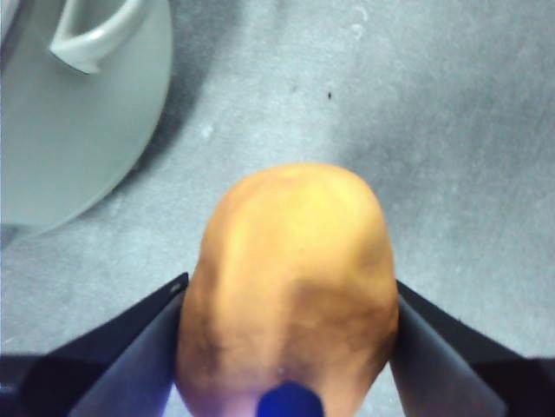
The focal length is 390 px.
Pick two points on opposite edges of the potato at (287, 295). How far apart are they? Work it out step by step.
Real span ≈ 5.4 cm
Edges: (287, 164), (287, 380)
Span in the image = 380 - 164 = 216 px
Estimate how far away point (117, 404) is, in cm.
8.2
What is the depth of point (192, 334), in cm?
9.6
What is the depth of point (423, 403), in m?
0.098
